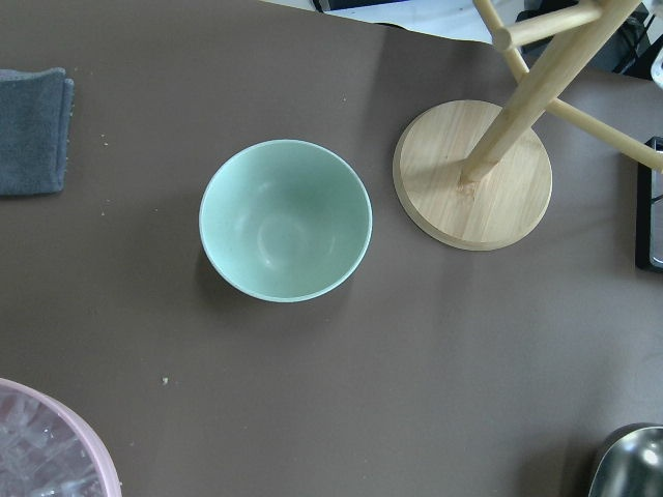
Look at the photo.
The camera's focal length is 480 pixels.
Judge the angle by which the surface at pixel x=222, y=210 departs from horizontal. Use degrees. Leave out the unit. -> 62
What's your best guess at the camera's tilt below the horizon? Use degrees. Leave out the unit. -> 74
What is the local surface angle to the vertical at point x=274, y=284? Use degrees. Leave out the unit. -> 32
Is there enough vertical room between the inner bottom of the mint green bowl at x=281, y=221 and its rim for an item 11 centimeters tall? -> Nope
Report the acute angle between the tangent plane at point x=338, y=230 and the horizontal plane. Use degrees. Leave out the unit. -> 52
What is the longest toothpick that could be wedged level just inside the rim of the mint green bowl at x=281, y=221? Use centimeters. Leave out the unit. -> 12
